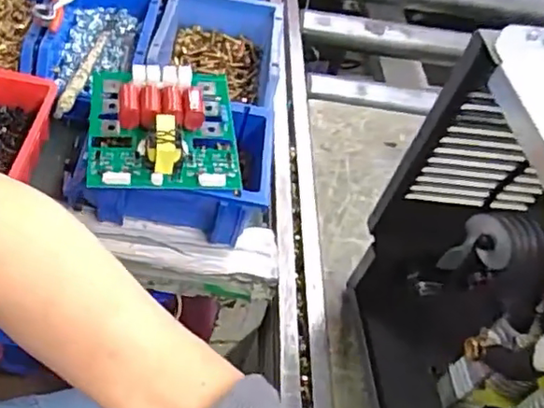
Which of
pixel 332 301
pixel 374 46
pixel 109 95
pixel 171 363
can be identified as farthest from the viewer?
pixel 374 46

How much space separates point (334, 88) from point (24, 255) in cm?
53.5

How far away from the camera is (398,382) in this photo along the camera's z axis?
49.6cm

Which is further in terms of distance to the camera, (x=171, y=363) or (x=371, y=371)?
(x=371, y=371)

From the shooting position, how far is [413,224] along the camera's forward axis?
1.587 ft

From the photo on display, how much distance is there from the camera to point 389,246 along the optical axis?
490 mm

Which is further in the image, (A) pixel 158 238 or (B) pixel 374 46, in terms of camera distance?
(B) pixel 374 46

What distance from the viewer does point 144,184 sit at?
0.42 meters

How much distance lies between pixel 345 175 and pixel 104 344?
383 millimetres

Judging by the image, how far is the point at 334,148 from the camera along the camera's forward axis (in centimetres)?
64.2

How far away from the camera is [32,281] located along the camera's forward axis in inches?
11.18

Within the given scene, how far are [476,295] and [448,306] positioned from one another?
0.03 m

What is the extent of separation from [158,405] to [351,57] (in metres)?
0.97

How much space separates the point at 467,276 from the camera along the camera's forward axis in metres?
0.52

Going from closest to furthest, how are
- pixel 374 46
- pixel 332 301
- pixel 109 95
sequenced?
pixel 109 95 < pixel 332 301 < pixel 374 46

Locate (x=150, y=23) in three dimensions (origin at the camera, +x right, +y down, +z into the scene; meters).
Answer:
(-0.126, -0.188, 0.583)

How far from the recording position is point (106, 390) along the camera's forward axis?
28.2cm

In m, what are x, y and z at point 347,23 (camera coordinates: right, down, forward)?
(0.100, -0.254, 0.834)

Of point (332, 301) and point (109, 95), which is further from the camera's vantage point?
point (332, 301)

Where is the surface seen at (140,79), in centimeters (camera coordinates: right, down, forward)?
(-10.7, -10.2, 45.9)

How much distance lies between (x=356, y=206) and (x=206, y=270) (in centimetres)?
18.9

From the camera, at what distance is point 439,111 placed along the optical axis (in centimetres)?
40.0
